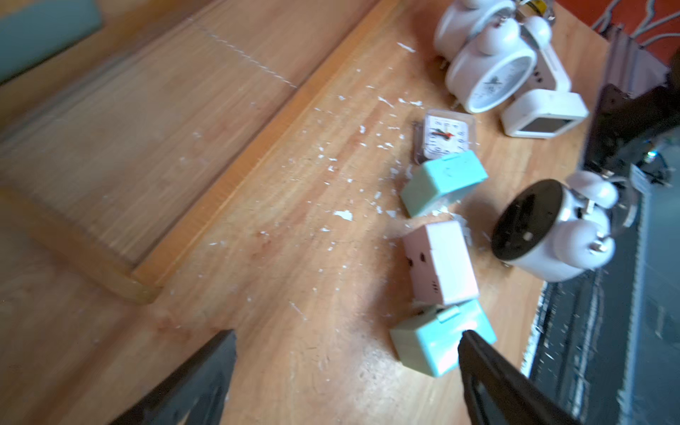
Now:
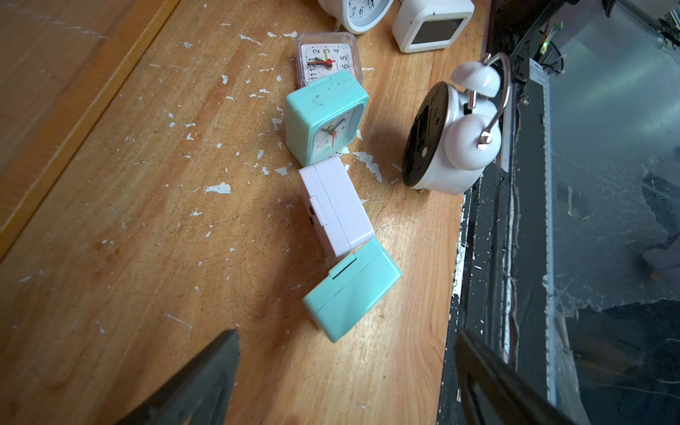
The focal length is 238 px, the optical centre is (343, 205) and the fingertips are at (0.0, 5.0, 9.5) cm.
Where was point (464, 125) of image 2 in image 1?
[579, 229]
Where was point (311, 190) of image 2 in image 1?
[433, 244]
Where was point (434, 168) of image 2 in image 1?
[536, 254]
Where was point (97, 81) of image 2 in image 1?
[289, 118]
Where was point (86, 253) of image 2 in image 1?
[250, 237]
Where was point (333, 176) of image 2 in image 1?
[452, 238]
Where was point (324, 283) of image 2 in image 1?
[434, 324]
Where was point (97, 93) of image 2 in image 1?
[288, 127]
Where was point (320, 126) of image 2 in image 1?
[446, 193]
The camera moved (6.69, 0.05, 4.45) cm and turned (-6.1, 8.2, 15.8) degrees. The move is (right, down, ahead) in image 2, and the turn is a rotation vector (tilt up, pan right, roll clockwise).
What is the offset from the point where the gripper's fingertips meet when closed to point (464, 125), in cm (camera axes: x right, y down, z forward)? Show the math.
Match in image 1: (579, 229)
Lens distortion: small
With the camera's turn undone = (579, 229) rotated by (6.1, -8.2, -15.8) degrees = (516, 149)
Shift in x = 516 − 464 = 52 px
Pixels from centre = 516 − 343 = 173 px
Depth = (focal length × move right − pixels from centre × move ahead) ÷ shift = (238 × 6.69 − 173 × 4.45) ÷ 52 = (1592.22 − 769.85) ÷ 52 = 822.37 ÷ 52 = 15.8 cm
Right of the camera ≈ 8.0 cm
Down from the camera ≈ -5.0 cm
From the fingertips = (right, down, depth) − fingertips = (8.0, -5.0, 15.8) − (0.0, 5.0, 9.5) = (8.0, -10.0, 6.3) cm
Between the fingers? no
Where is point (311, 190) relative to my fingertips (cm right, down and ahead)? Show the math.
Match in image 1: (433, 244)
Lens distortion: small
With the camera's turn undone = (433, 244) rotated by (6.1, -8.2, -15.8) degrees = (399, 197)
Shift in x = 399 − 311 = 88 px
Pixels from centre = 399 − 343 = 56 px
Depth = (focal length × move right − pixels from centre × move ahead) ÷ shift = (238 × 6.69 − 56 × 4.45) ÷ 88 = (1592.22 − 249.2) ÷ 88 = 1343.02 ÷ 88 = 15.3 cm
Right of the camera = (x − centre x) × depth ÷ focal length = (311 − 343) × 15.3 ÷ 238 = -2.1 cm
Down from the camera = (y − centre y) × depth ÷ focal length = (190 − 205) × 15.3 ÷ 238 = -1.0 cm
From the fingertips = (right, down, depth) − fingertips = (-2.1, -1.0, 15.3) − (0.0, 5.0, 9.5) = (-2.1, -6.0, 5.8) cm
Between the fingers? no
